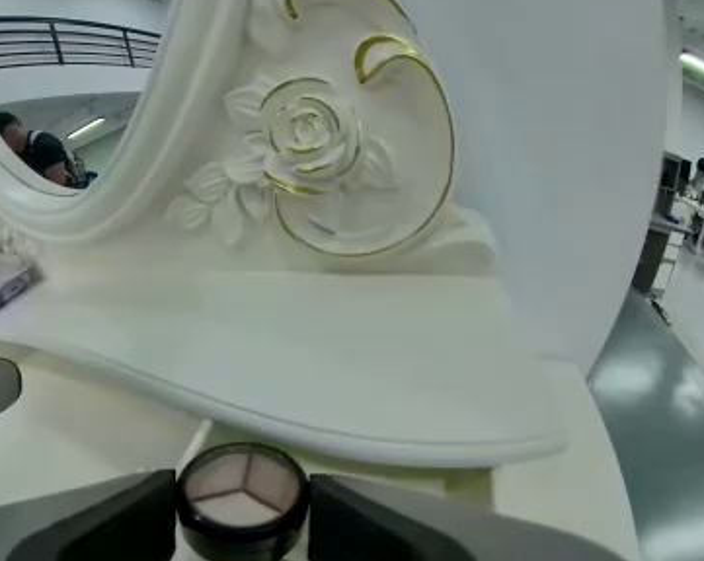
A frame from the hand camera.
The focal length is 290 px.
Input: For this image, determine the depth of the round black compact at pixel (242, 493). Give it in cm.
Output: 8.2
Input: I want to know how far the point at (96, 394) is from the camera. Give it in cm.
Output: 20.4
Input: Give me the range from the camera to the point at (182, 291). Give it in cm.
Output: 21.1
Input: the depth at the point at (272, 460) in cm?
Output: 9.5
